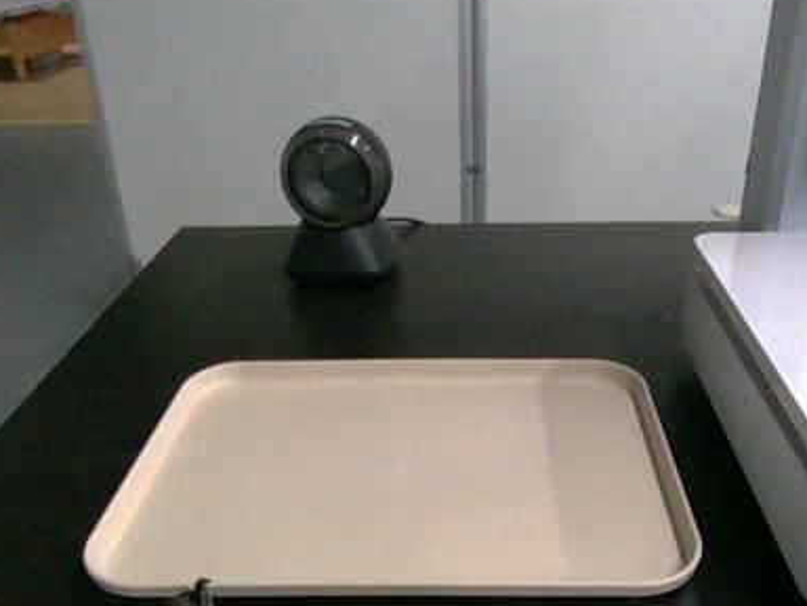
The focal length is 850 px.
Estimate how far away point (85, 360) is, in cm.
61.5
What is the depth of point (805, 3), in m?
0.58
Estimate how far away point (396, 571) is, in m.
0.42
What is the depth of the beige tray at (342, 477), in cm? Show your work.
Actual size ≈ 30.2 cm
Endpoints: (127, 477), (677, 477)
Size in the image = 677 - 127 = 550 px
Distance = focal length · actual size / size in the image = 850 · 30.2 / 550 = 46.7 cm
